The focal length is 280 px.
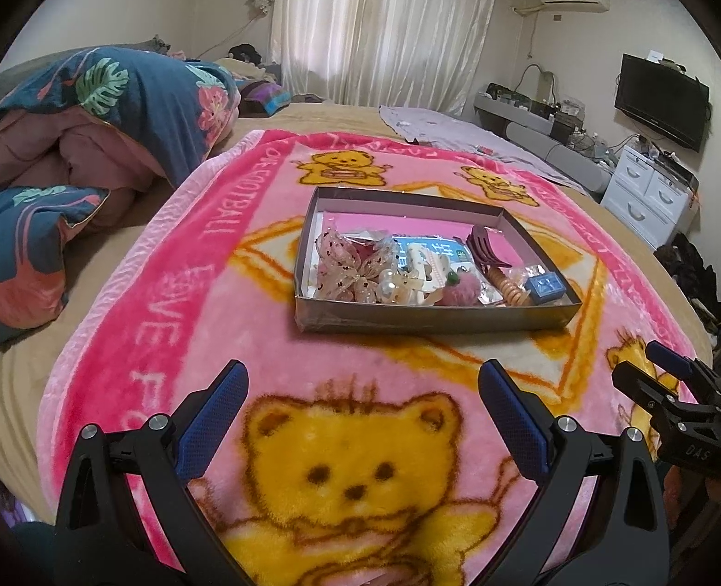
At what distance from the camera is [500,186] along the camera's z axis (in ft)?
2.008

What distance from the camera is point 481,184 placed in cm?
58.4

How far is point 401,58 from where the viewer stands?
6.471 feet

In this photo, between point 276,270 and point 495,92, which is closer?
point 276,270

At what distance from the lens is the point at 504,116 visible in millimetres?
2005

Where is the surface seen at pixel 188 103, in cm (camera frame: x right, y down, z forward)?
(-29.9, -32.5, 33.9)

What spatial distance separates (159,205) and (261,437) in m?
0.462

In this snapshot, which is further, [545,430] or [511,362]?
[511,362]

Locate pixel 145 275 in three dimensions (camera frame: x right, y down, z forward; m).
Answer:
(-0.253, -0.018, 0.264)

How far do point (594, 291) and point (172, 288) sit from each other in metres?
0.574

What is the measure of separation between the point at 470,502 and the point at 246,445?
150mm

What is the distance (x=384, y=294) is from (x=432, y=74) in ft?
9.599

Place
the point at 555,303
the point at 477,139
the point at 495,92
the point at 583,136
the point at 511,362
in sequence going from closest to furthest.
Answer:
1. the point at 511,362
2. the point at 555,303
3. the point at 477,139
4. the point at 583,136
5. the point at 495,92

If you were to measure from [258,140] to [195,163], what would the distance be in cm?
23.5

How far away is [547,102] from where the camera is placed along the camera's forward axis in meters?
1.740

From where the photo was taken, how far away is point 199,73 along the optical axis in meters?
0.366

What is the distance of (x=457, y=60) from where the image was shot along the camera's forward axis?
6.499 ft

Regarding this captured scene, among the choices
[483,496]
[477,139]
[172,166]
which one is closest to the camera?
[483,496]

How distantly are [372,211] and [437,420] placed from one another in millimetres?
304

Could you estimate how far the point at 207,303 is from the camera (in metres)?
0.246

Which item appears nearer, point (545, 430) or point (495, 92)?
point (545, 430)

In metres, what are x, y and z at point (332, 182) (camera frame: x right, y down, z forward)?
(-0.049, -0.194, 0.473)

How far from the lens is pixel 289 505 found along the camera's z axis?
0.129 metres
